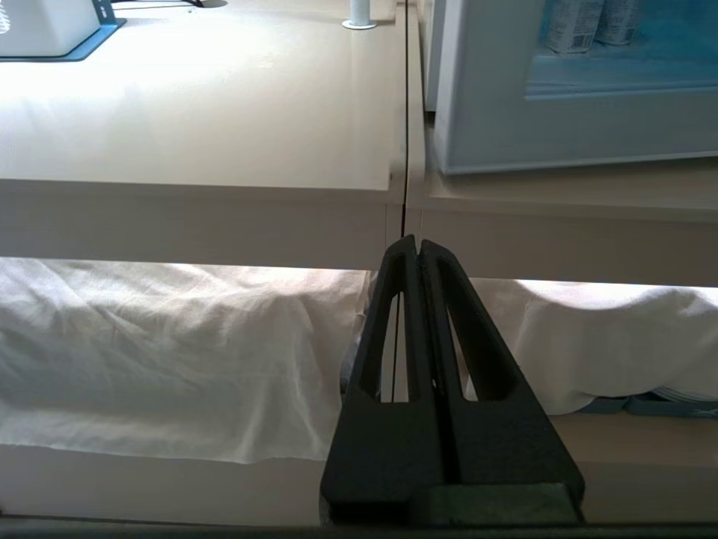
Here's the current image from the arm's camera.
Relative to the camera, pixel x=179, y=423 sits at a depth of 80.1 cm.
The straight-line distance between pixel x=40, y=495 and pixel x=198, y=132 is 88.2 cm.
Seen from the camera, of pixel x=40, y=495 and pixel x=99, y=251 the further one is pixel x=40, y=495.
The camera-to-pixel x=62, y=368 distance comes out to 81.5 cm.
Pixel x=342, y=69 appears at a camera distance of 64.9 cm.
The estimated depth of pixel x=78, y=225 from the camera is 48.6 cm.
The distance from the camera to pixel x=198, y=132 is 51.9 cm.
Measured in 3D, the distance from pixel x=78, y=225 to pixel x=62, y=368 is 44.3 cm.
